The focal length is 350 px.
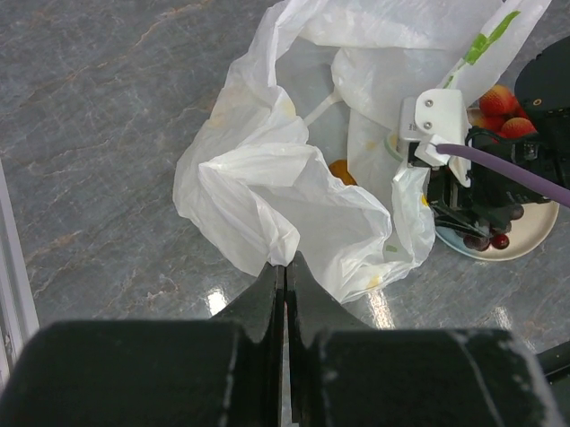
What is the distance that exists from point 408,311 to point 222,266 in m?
0.237

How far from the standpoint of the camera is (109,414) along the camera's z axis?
0.095 ft

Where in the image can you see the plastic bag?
(267, 196)

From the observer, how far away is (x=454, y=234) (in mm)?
441

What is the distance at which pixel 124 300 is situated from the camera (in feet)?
1.347

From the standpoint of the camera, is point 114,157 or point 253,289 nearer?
point 253,289

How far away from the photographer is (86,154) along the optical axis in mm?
437

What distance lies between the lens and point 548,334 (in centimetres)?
44.4

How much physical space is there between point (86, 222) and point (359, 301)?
344 mm

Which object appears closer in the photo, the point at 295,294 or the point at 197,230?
the point at 295,294

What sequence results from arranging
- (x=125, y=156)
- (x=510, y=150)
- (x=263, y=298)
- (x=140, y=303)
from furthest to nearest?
(x=125, y=156) > (x=140, y=303) > (x=510, y=150) > (x=263, y=298)

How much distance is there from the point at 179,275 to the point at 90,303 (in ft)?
0.347

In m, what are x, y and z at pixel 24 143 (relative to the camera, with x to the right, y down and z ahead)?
(-0.320, -0.087, 0.434)

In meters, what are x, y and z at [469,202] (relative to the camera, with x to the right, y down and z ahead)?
(0.156, -0.010, 0.295)

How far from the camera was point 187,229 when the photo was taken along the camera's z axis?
43.0cm

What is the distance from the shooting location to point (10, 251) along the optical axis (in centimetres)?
41.4

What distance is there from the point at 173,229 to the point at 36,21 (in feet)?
1.092

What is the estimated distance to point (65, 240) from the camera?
0.418m
